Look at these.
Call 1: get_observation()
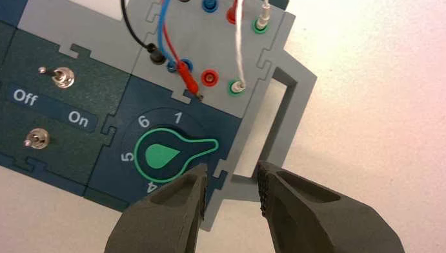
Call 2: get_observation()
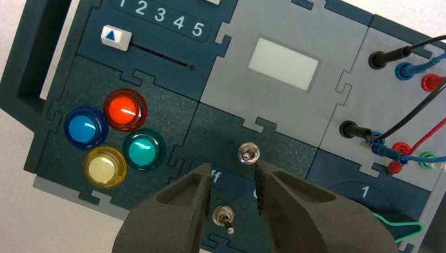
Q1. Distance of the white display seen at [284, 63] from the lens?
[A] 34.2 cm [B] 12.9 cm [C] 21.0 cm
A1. [C] 21.0 cm

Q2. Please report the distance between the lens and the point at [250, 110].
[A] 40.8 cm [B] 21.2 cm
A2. [B] 21.2 cm

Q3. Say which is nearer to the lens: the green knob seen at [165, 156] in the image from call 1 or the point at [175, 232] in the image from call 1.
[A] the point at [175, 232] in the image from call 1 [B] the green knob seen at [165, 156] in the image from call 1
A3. [A] the point at [175, 232] in the image from call 1

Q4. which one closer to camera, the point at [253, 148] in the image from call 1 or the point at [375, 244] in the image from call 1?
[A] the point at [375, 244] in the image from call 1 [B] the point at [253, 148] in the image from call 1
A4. [A] the point at [375, 244] in the image from call 1

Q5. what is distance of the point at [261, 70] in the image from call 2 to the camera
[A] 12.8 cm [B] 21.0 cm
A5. [B] 21.0 cm

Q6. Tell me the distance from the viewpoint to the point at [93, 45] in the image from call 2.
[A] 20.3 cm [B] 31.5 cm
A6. [A] 20.3 cm

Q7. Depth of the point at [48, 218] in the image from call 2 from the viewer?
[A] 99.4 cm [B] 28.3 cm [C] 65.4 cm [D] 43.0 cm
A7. [B] 28.3 cm

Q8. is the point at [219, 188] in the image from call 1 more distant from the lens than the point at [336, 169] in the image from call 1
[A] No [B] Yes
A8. [A] No

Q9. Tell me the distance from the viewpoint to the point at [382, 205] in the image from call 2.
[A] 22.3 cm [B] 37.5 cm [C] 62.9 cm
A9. [A] 22.3 cm

